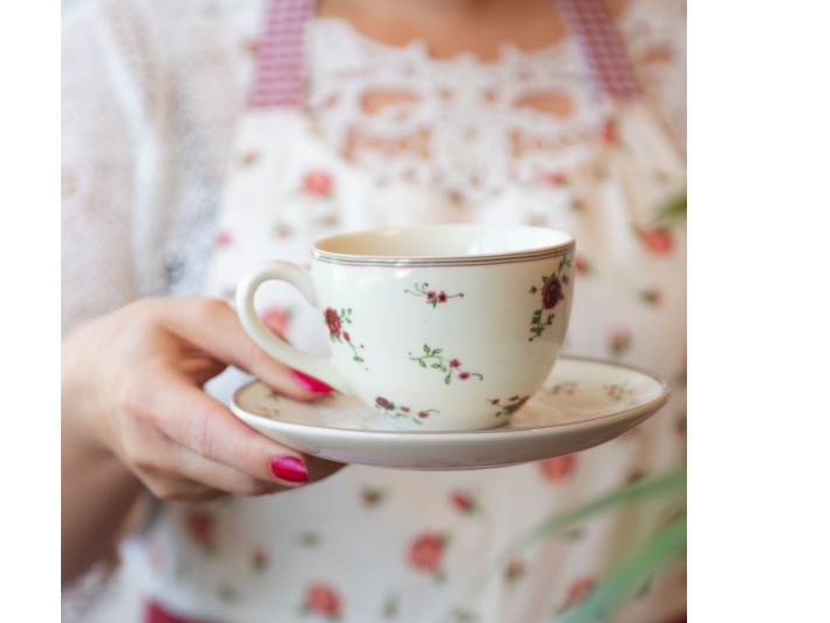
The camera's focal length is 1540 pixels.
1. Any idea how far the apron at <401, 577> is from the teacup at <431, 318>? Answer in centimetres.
23.6 cm
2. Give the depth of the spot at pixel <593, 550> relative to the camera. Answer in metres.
0.765 m
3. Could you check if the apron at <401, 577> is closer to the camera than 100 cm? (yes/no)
Yes
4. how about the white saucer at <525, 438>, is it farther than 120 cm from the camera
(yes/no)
No
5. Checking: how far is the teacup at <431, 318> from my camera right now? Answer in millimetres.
541 mm
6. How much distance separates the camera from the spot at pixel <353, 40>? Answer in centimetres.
75.3 cm
